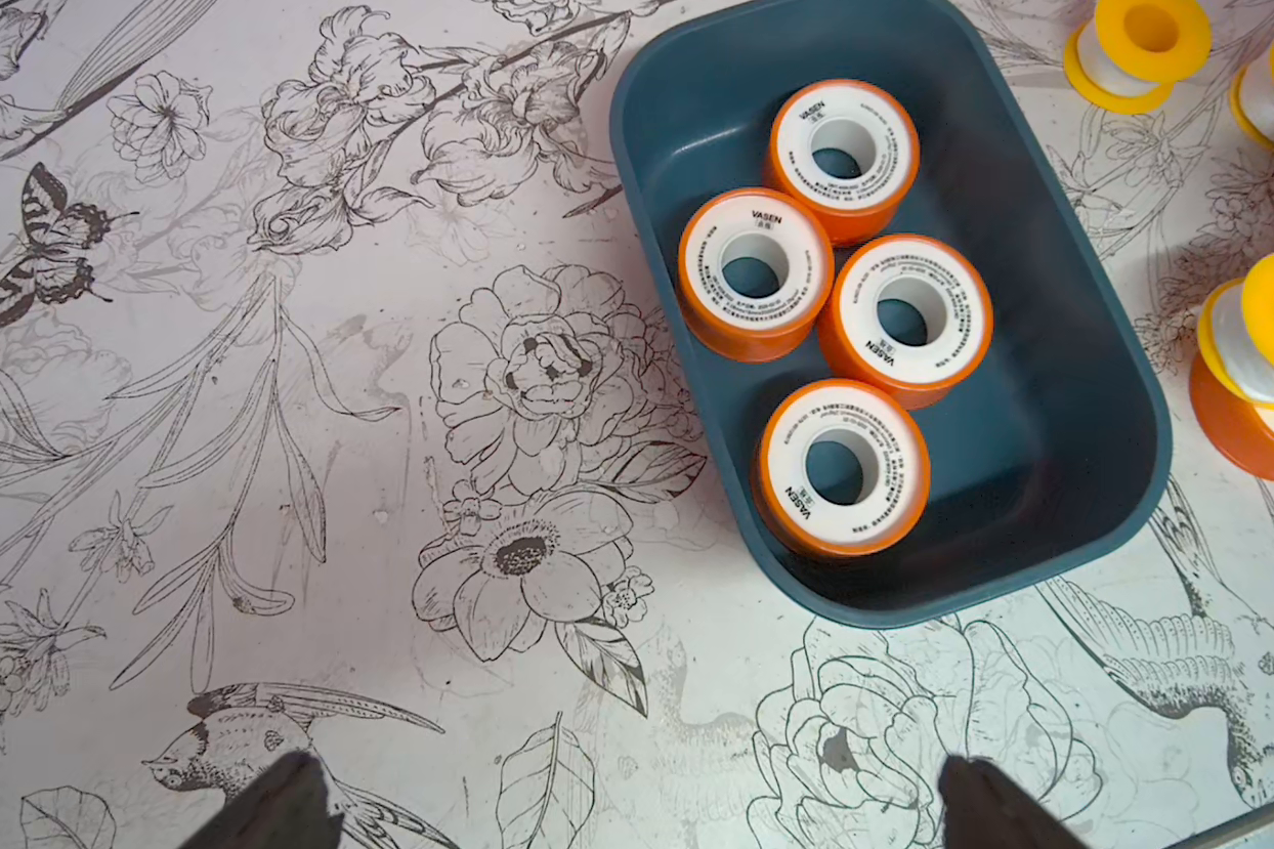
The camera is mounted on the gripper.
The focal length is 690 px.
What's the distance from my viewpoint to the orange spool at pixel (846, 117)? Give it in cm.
33.3cm
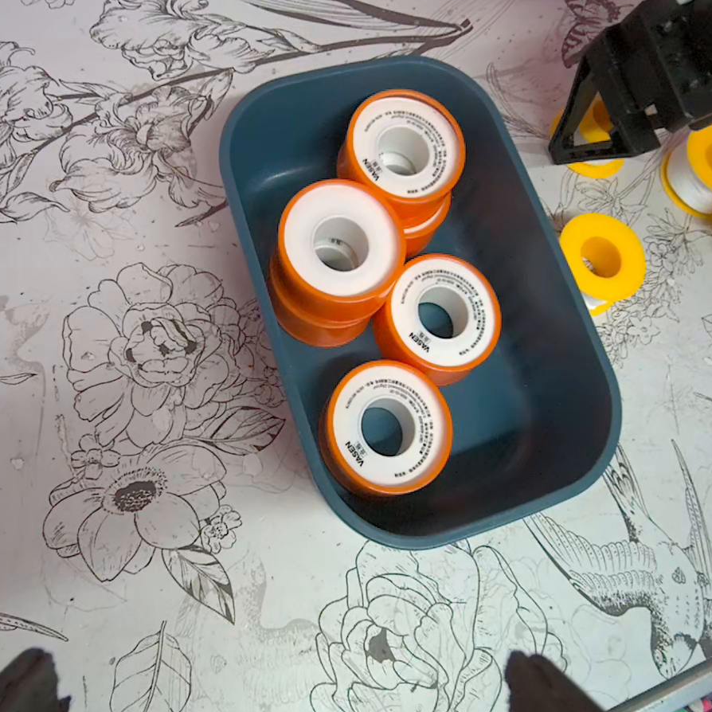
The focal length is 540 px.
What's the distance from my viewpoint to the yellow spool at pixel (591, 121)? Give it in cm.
34.7cm
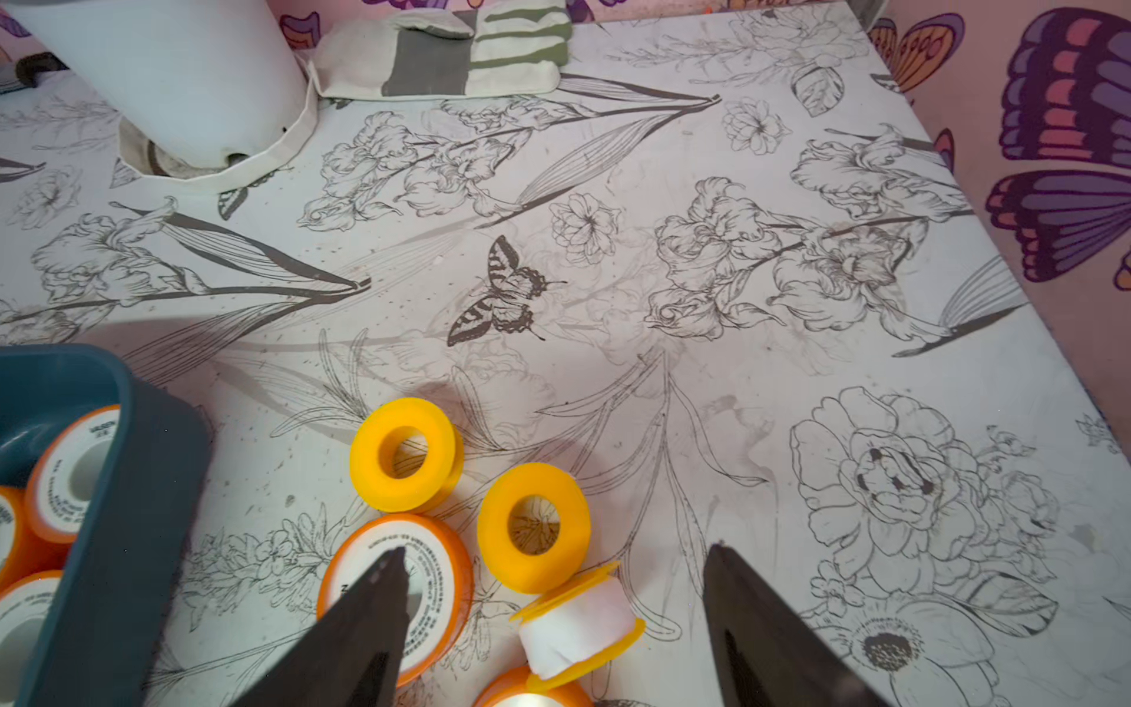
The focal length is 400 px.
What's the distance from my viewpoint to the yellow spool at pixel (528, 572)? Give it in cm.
19.5cm
